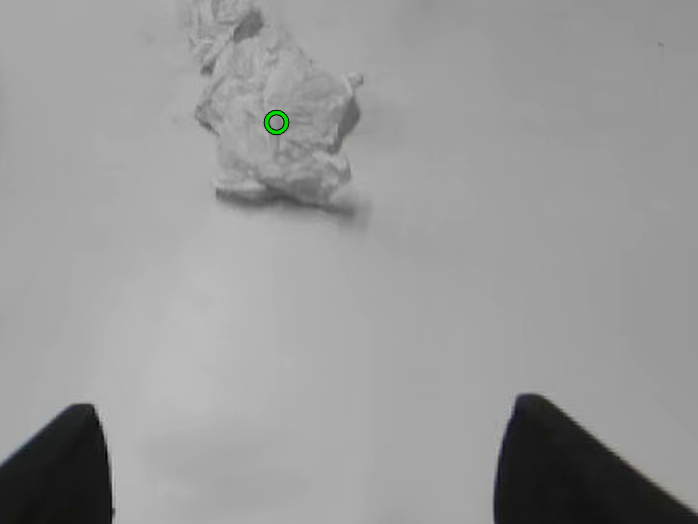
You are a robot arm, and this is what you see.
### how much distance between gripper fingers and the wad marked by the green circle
Estimated at 23.4 cm.

